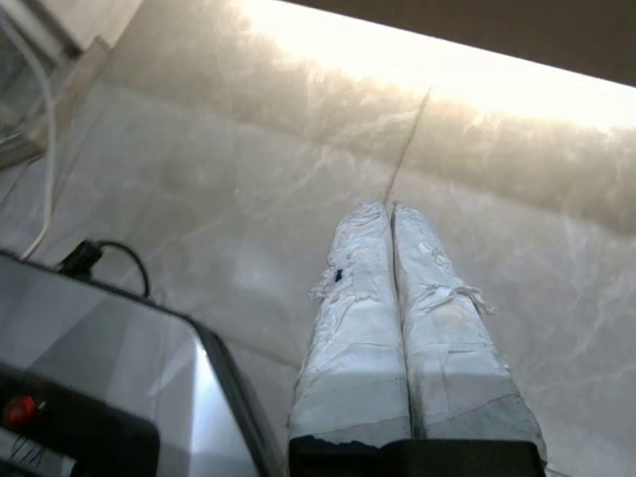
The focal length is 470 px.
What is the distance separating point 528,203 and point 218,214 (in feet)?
1.481

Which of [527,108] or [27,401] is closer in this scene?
[27,401]

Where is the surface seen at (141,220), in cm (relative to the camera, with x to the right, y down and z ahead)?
(-26.1, -2.6, 70.6)

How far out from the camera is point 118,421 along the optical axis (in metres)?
0.393

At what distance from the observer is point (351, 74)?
74.3 centimetres

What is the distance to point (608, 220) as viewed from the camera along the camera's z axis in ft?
2.078

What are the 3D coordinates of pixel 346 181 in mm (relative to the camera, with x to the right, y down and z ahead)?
(41, -84, 686)

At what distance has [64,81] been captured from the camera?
769 millimetres

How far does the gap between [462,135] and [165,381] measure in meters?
0.533

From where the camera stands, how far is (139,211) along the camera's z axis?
711 millimetres

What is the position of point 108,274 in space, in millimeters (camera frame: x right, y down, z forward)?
(-295, 50, 673)

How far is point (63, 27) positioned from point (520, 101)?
708 mm

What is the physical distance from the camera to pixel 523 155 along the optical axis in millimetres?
679

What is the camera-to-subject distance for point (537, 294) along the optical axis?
2.001 feet

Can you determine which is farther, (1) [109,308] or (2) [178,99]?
(2) [178,99]

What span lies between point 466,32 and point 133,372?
0.474 metres

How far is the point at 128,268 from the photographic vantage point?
2.213 feet

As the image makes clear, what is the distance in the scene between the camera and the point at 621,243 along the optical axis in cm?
61.9

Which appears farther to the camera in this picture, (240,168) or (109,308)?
(240,168)

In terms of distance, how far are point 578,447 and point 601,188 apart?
360 millimetres

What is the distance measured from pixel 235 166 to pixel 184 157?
8.4cm
